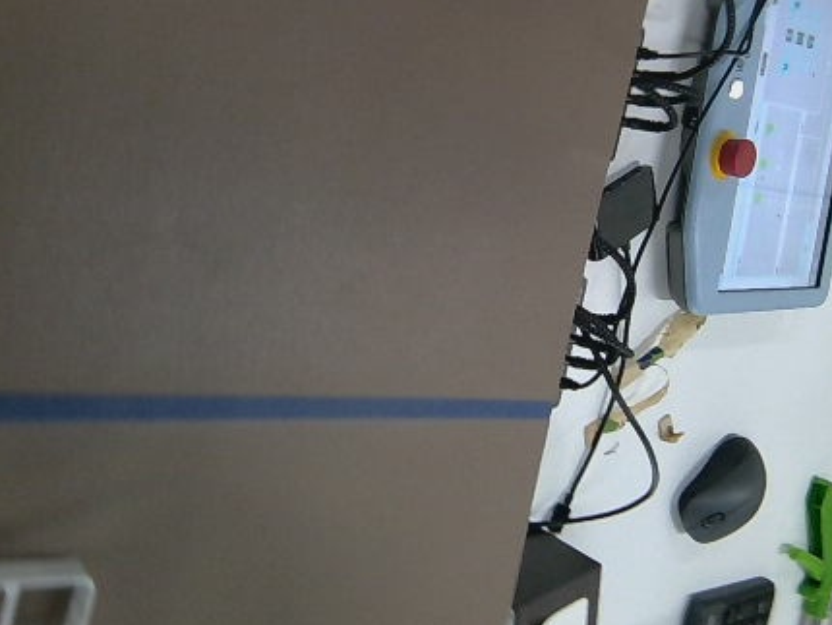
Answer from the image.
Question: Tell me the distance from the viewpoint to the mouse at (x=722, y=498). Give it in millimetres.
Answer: 780 mm

